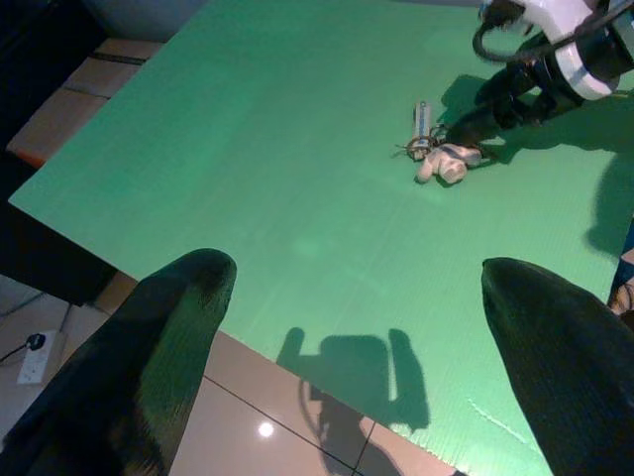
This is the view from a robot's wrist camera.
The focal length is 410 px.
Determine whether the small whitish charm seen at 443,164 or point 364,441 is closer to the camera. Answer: the small whitish charm seen at 443,164
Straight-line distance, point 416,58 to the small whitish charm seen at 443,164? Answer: 0.16 m
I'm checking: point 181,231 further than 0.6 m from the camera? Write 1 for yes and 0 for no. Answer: 0
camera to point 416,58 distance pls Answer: 0.43 m
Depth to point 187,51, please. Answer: 0.53 m
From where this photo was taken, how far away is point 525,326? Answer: 0.08 m
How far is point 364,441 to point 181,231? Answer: 0.58 m
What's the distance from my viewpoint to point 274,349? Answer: 0.31 m
